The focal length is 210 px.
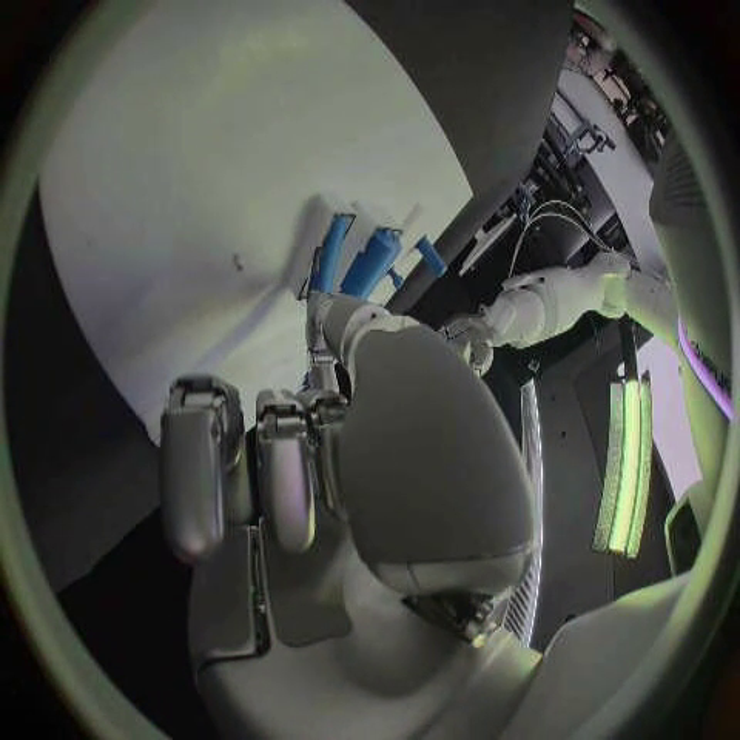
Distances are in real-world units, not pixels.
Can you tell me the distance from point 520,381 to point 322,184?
3120mm

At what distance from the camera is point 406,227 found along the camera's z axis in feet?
0.61

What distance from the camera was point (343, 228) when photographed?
0.343 feet

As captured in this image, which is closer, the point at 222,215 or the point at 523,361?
the point at 222,215

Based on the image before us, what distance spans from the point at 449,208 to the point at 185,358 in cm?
30.8

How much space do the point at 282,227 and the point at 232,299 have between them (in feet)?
0.14

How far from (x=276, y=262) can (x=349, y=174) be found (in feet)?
0.19

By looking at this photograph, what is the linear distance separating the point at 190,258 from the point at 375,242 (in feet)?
0.34

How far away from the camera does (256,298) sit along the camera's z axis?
4.53 inches

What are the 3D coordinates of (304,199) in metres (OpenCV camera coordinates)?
(-0.030, -0.068, 0.088)

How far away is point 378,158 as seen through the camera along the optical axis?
97 millimetres

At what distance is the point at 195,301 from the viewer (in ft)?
0.26

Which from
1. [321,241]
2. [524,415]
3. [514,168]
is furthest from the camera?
[524,415]

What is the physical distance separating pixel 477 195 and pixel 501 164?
6.1 centimetres

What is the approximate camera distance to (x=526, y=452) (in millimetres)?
1806

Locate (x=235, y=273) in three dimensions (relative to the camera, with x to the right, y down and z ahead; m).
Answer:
(-0.066, -0.038, 0.088)

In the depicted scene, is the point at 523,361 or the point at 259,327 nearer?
the point at 259,327

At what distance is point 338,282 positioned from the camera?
149 millimetres

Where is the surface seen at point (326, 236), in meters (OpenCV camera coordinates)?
(-0.021, -0.058, 0.103)

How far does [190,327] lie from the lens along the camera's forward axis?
0.279ft

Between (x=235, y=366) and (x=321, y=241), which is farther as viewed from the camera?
(x=235, y=366)

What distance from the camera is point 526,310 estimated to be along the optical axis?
33.0 cm

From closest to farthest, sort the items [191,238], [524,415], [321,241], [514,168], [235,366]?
[191,238], [321,241], [235,366], [514,168], [524,415]
